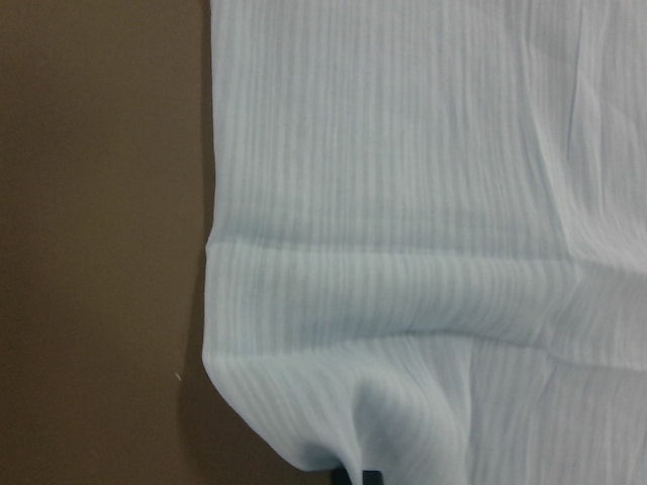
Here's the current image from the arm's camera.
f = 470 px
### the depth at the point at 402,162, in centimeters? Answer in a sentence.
Measured from the camera, the point at 402,162 is 20.1 cm away.

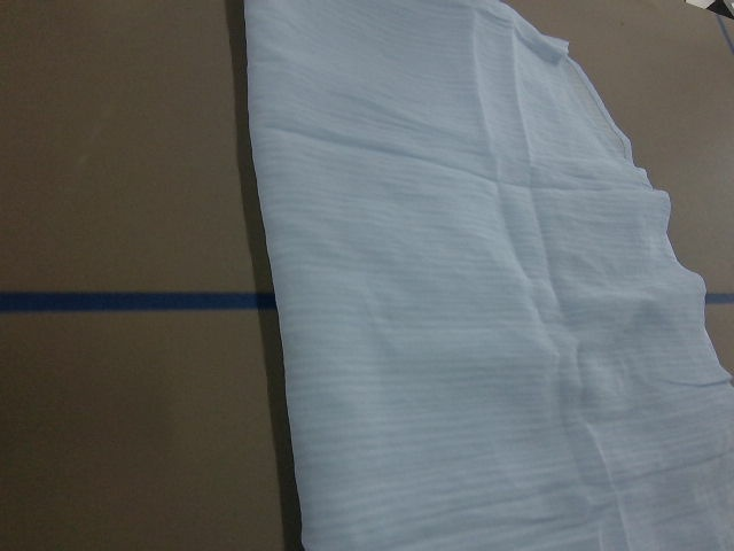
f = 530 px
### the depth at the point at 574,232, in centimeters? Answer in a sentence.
Measured from the camera, the point at 574,232 is 41.5 cm away.

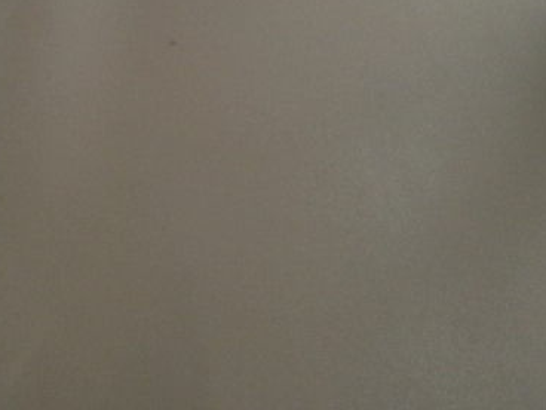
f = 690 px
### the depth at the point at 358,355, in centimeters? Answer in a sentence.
Measured from the camera, the point at 358,355 is 25.6 cm away.

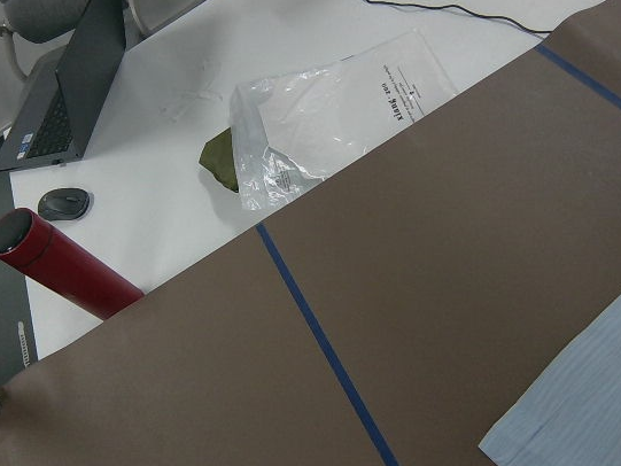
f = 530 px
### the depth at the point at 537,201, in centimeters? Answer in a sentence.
Measured from the camera, the point at 537,201 is 54.2 cm away.

